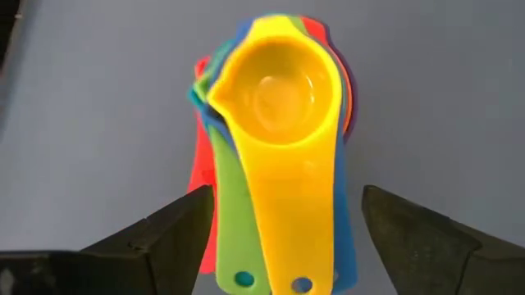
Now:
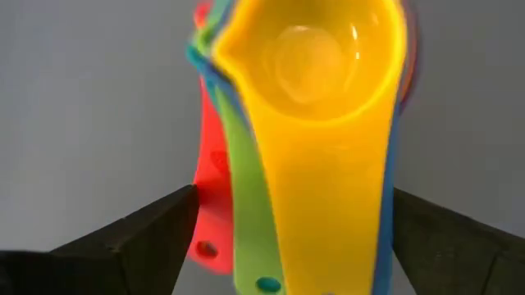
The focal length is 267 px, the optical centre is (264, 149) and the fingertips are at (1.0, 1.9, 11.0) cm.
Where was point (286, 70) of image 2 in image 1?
[262, 109]
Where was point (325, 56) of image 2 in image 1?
[289, 99]
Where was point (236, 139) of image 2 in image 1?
[223, 161]
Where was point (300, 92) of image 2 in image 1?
[273, 125]
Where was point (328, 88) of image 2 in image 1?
[292, 122]
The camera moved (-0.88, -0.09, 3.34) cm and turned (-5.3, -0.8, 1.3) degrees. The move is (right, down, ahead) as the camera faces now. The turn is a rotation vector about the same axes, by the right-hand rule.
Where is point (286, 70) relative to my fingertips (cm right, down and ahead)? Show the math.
Same point in image 1: (262, 109)
Lens distortion: small
Corrected for the turn = (262, 109) rotated by (5.3, 0.8, -1.3) degrees = (265, 83)
Parallax in x = 265 - 286 = -21 px
Pixels from centre = 265 - 264 = 1 px
Depth = (focal length * move right - pixels from centre * move ahead) / parallax = (267 * (-0.88) - 1 * 3.34) / (-21) = (-234.96 - 3.34) / (-21) = -238.3 / (-21) = 11.3 cm
Right of the camera = (x - centre x) * depth / focal length = (286 - 264) * 11.3 / 267 = 0.9 cm
Down from the camera = (y - centre y) * depth / focal length = (70 - 149) * 11.3 / 267 = -3.3 cm
Offset = (right, down, depth) - fingertips = (0.9, -3.3, 11.3) - (1.0, 1.9, 11.0) = (-0.1, -5.2, 0.3) cm
Is that point where the fingertips would close? no
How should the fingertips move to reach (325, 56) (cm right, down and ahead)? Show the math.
Same point in image 1: (289, 99)
Lens distortion: small
Corrected for the turn = (289, 99) rotated by (5.3, 0.8, -1.3) degrees = (292, 72)
Parallax in x = 292 - 325 = -33 px
Pixels from centre = 292 - 264 = 28 px
Depth = (focal length * move right - pixels from centre * move ahead) / parallax = (267 * (-0.88) - 28 * 3.34) / (-33) = (-234.96 - 93.52) / (-33) = -328.48 / (-33) = 10.0 cm
Right of the camera = (x - centre x) * depth / focal length = (325 - 264) * 10.0 / 267 = 2.3 cm
Down from the camera = (y - centre y) * depth / focal length = (56 - 149) * 10.0 / 267 = -3.5 cm
Offset = (right, down, depth) - fingertips = (2.3, -3.5, 10.0) - (1.0, 1.9, 11.0) = (1.3, -5.4, -1.0) cm
Is that point where the fingertips would close? no
